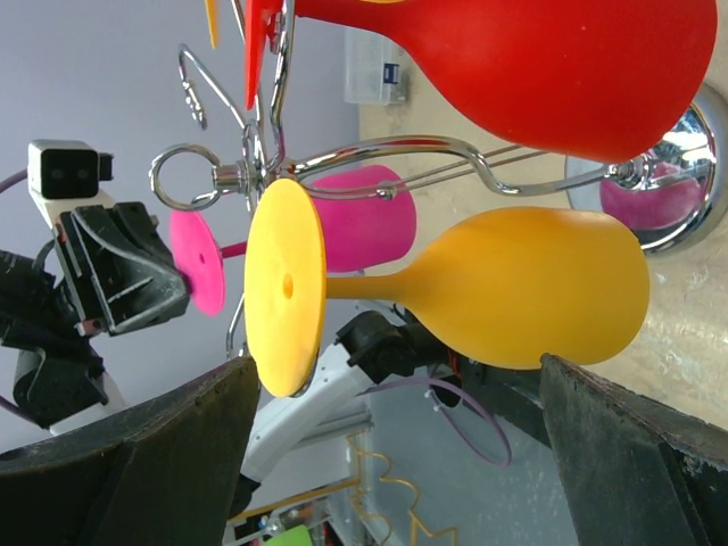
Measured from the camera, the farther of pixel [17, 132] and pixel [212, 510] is pixel [17, 132].
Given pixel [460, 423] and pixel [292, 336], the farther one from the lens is pixel [460, 423].
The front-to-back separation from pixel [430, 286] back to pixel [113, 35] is 53 centimeters.
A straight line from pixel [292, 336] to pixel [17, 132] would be 74 centimeters long.
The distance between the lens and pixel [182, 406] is 10 centimeters.
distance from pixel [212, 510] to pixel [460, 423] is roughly 63 centimeters
